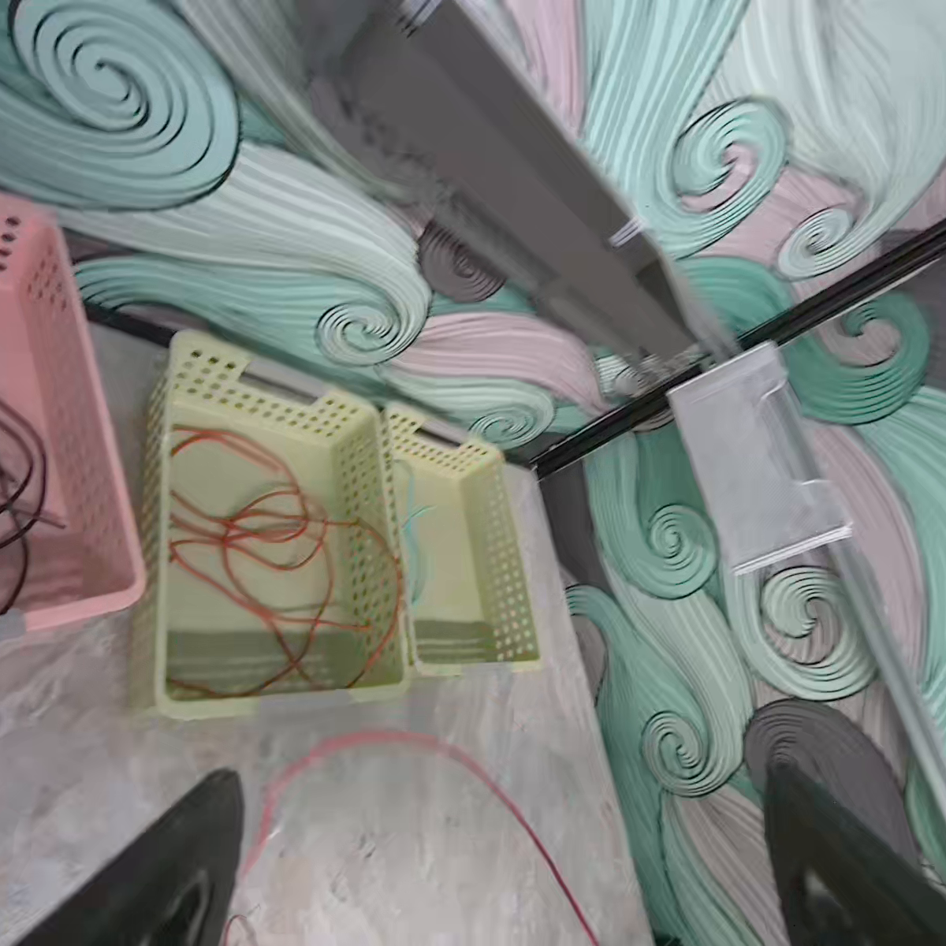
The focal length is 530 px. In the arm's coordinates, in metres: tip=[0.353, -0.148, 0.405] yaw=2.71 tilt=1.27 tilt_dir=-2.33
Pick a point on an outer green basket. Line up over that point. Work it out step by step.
Outer green basket: pixel (199, 638)
Spot straight below the gripper: (0, 900)
Error right in the picture ≈ 0.057 m
Error up in the picture ≈ 0.166 m
Picture right, in the arm's axes = (cos(yaw), sin(yaw)) = (cos(2.71), sin(2.71)) = (-0.908, 0.418)
Picture up, in the arm's axes = (-sin(yaw), cos(yaw)) = (-0.418, -0.908)
Move = error right × picture right + error up × picture up = 0.057 × (-0.908, 0.418) + 0.166 × (-0.418, -0.908) = (-0.121, -0.127) m
Goal = tip + move = (0.353, -0.148) + (-0.121, -0.127) = (0.232, -0.275) m
Length of the move = √((-0.121)² + (-0.127)²) = 0.175 m
Already lined up (within 0.02 m)? 0.175 ≥ 0.02, so no
